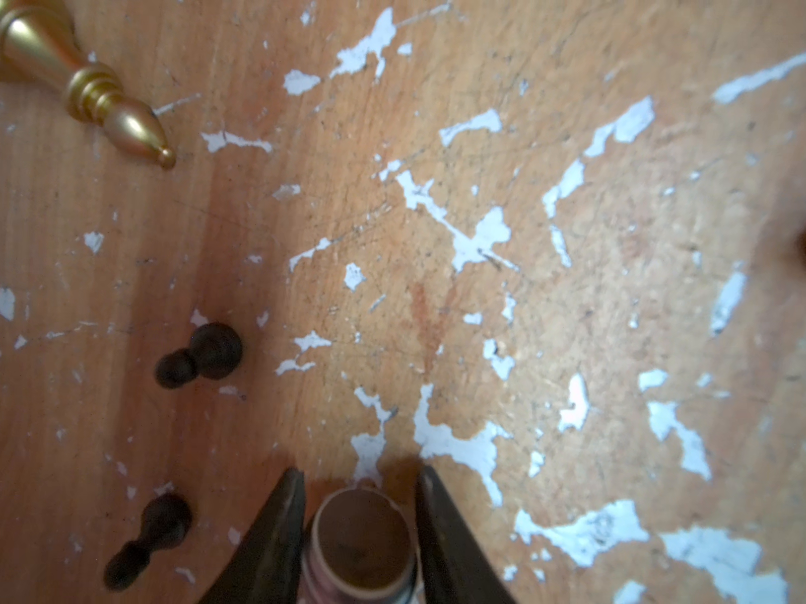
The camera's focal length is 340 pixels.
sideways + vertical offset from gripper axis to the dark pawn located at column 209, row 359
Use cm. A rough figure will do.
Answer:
Left by 4 cm, up by 3 cm.
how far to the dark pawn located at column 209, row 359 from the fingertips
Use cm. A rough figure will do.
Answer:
5 cm.
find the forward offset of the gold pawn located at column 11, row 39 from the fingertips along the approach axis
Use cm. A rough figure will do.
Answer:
4 cm.
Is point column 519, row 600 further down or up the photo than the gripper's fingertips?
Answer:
Down.
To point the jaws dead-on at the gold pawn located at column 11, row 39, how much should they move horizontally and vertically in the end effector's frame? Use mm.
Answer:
Left by 88 mm, up by 103 mm.
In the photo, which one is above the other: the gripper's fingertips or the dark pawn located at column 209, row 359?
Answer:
The dark pawn located at column 209, row 359.
